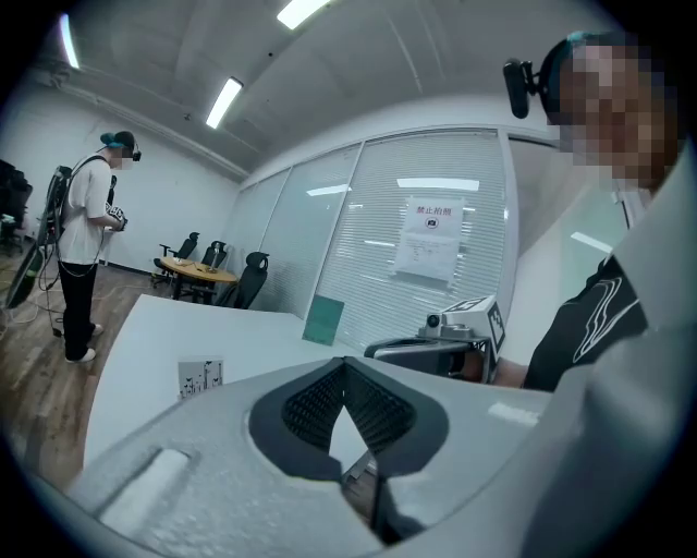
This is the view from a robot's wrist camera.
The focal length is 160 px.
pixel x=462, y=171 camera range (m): 0.80
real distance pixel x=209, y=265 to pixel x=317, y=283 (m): 2.56
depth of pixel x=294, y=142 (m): 2.24
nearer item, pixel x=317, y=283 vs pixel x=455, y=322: pixel x=455, y=322
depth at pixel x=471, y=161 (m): 0.77
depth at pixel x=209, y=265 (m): 2.45
